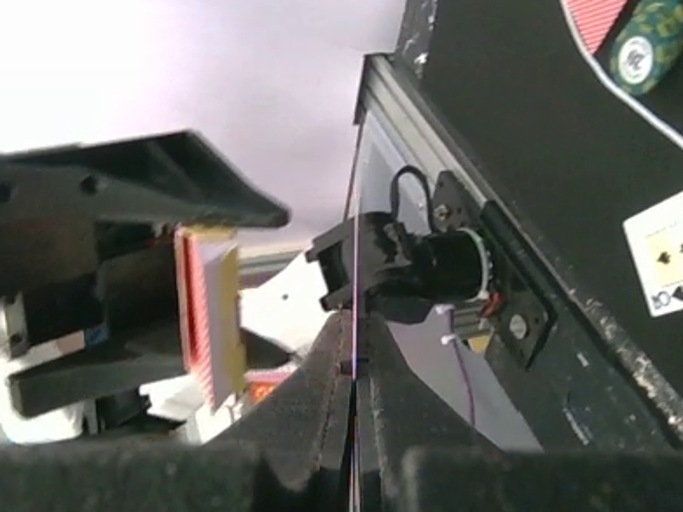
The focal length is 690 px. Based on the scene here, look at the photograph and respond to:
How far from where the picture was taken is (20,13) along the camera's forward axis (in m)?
0.642

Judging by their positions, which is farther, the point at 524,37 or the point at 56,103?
the point at 56,103

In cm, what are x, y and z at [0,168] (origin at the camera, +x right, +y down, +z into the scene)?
(-13.2, -3.4, 26.8)

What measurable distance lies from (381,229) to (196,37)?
12.60 inches

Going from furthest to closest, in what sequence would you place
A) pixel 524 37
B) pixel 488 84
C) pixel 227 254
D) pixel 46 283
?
pixel 488 84
pixel 524 37
pixel 46 283
pixel 227 254

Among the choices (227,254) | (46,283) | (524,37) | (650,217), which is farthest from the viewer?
(524,37)

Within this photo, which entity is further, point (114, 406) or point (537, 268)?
point (114, 406)

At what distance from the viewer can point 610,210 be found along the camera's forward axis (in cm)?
44.5

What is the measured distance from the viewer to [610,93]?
431 mm

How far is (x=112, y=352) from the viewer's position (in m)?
0.318

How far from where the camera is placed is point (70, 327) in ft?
1.034

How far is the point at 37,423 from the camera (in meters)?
0.555

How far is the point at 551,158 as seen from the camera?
0.499 metres

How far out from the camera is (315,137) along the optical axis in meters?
0.852

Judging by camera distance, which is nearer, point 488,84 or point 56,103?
point 488,84

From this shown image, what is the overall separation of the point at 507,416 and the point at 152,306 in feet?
1.259

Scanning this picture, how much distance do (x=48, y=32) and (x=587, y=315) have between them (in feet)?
1.828

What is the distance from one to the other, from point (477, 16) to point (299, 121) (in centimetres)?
31.1

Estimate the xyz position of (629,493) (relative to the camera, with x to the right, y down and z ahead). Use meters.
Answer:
(0.014, 0.011, 0.032)

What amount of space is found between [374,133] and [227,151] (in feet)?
0.580

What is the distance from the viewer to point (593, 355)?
1.611 ft

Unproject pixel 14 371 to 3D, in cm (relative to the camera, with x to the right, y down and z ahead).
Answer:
(-14.6, 5.1, 31.2)

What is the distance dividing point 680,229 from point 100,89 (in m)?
0.580
